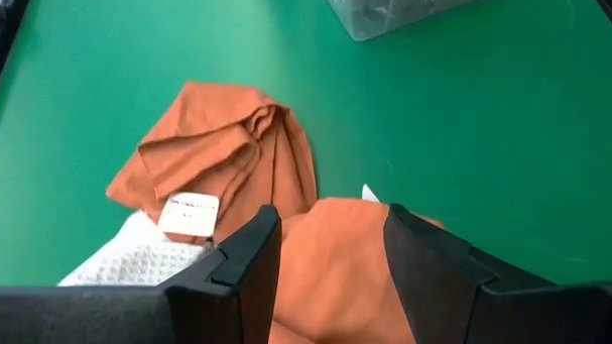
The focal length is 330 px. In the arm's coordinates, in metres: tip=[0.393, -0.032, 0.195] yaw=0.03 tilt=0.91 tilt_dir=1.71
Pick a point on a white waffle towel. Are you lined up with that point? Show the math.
White waffle towel: at (127, 268)
Going straight down, the gripper lands at: (342, 283)
Gap right in the picture: about -0.179 m
Gap up in the picture: about 0.027 m
Picture right, in the arm's axes = (cos(yaw), sin(yaw)) = (cos(0.03), sin(0.03)) = (1.000, 0.030)
Picture up, in the arm's axes = (-sin(yaw), cos(yaw)) = (-0.030, 1.000)
Move = gap right * picture right + gap up * picture up = -0.179 * (1.000, 0.030) + 0.027 * (-0.030, 1.000) = (-0.180, 0.022) m
Target = tip + move = (0.393, -0.032) + (-0.180, 0.022) = (0.213, -0.010) m
Distance to move = sqrt((-0.180)^2 + 0.022^2) = 0.181 m
Lined up (within 0.02 m)? 0.181 >= 0.02, so no
